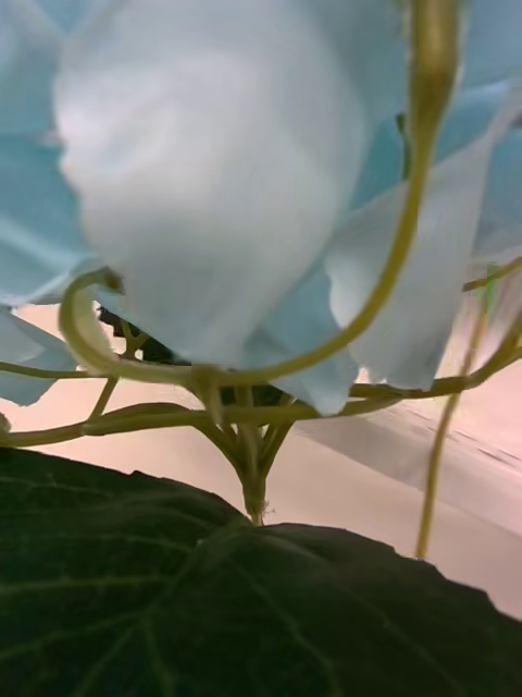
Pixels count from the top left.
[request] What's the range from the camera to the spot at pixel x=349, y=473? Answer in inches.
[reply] 10.5 in
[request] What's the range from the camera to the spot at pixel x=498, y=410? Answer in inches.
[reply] 9.8 in
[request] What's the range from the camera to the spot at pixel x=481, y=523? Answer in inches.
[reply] 10.0 in
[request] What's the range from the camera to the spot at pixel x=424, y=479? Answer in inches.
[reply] 10.3 in
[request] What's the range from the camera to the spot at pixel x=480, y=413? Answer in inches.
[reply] 9.8 in
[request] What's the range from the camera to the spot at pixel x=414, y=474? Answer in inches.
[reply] 10.3 in
